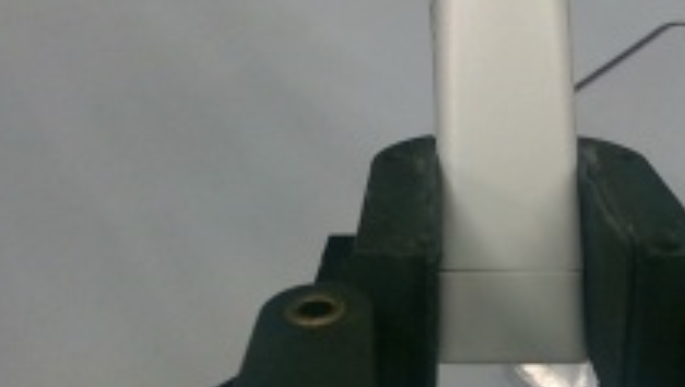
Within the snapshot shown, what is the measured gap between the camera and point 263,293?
24.9cm

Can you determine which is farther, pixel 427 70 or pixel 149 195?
pixel 427 70

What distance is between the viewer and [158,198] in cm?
28.5

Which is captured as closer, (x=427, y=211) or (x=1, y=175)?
(x=427, y=211)

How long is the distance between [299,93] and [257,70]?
0.089ft

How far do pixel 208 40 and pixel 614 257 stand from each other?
304mm

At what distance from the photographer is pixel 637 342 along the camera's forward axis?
6.7 centimetres

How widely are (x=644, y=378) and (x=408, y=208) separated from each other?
29 mm

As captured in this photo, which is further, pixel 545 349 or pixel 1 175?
pixel 1 175

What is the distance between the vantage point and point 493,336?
0.082 meters

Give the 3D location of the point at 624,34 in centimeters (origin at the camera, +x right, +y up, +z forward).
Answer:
(13.2, 7.4, 31.6)

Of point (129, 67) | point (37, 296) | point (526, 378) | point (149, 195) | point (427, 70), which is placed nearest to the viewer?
point (526, 378)

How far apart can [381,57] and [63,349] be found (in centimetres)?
17.4

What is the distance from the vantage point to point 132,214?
281 mm

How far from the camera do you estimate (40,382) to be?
0.239 m

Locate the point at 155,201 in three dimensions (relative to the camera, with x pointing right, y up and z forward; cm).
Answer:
(-6.9, -0.3, 28.3)

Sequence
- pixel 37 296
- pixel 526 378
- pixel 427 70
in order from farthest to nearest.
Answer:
pixel 427 70 > pixel 37 296 > pixel 526 378

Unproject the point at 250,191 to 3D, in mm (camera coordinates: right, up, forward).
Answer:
(-34, 1, 281)

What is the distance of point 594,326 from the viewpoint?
0.256ft

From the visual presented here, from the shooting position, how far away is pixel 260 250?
0.262 m

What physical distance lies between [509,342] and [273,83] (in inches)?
10.03

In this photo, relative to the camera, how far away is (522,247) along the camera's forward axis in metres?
0.081

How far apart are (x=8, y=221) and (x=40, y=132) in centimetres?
4.8
